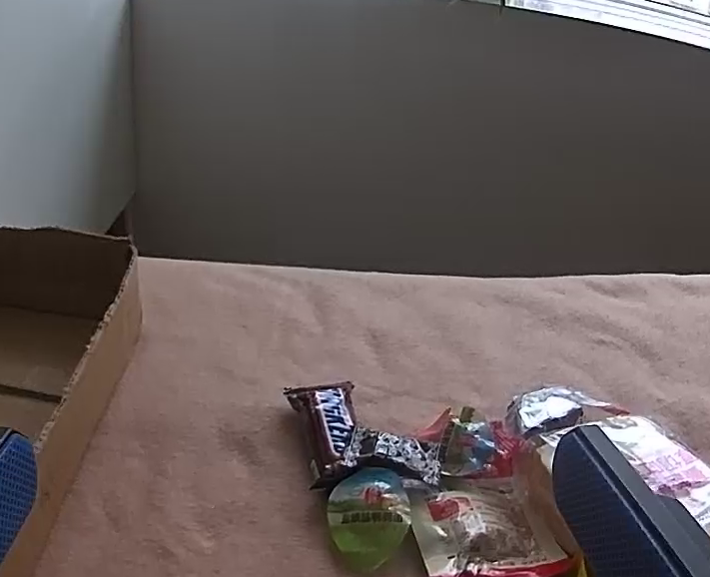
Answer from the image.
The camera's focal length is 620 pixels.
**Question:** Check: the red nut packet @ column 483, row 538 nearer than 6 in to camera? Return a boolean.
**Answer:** false

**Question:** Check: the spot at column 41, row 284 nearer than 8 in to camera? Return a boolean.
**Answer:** false

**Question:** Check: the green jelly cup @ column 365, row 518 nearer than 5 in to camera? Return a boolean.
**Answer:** false

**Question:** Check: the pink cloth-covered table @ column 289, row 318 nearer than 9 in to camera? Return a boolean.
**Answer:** false

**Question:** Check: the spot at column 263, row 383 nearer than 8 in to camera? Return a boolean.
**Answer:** false

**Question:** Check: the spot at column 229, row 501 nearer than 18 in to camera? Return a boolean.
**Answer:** true

